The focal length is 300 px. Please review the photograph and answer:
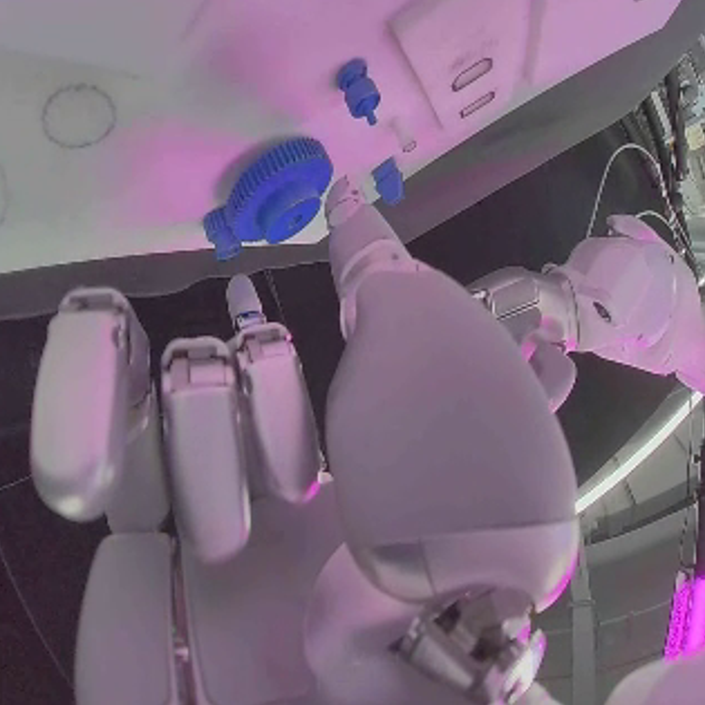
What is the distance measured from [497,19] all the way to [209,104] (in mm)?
123

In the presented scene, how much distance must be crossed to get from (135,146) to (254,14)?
58 millimetres

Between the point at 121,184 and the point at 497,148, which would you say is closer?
the point at 121,184

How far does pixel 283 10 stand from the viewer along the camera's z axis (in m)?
0.06

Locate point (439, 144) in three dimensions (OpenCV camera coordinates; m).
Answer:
(0.073, -0.134, 0.216)

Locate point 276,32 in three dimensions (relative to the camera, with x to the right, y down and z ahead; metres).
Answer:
(-0.023, -0.079, 0.070)

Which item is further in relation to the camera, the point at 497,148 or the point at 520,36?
the point at 497,148

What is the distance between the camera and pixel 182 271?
0.21 m

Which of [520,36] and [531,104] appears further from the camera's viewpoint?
[531,104]

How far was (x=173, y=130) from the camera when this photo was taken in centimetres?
8.5

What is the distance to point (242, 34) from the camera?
65mm

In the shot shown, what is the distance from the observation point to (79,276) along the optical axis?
0.13 m

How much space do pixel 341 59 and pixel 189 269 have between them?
183 mm

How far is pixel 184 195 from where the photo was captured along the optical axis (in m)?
0.13

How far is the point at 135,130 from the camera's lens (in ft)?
0.24

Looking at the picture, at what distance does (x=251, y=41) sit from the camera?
2.69 inches

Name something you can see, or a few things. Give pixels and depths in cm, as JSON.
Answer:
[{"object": "gear", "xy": [271, 189], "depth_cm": 13.5}]

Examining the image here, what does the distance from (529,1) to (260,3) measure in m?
0.12
